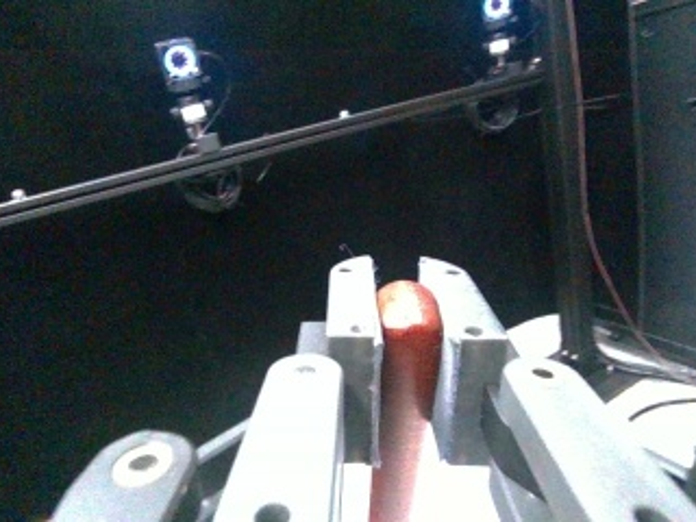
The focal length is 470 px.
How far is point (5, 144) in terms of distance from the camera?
84.7 centimetres

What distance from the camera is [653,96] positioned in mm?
1277

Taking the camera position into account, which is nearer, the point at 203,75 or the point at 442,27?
the point at 203,75

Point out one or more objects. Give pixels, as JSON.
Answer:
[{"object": "handle", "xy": [409, 338]}]

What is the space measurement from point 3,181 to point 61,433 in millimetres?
546

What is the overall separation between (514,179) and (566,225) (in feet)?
0.701

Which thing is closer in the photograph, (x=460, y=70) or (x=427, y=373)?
(x=427, y=373)

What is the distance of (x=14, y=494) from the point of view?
1000 millimetres

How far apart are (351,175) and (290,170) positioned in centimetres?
16.5

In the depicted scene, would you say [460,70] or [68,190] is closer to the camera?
[68,190]

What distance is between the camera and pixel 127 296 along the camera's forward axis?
3.336 ft

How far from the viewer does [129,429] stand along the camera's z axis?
108.2 cm

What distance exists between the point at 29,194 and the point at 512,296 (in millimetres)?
1358

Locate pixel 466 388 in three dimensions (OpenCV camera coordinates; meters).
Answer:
(0.020, 0.021, 0.079)

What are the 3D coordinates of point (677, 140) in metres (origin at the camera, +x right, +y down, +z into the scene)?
(0.891, -0.326, 1.268)

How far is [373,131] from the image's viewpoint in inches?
47.24

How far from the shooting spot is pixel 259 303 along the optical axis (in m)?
1.162

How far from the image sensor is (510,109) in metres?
1.355
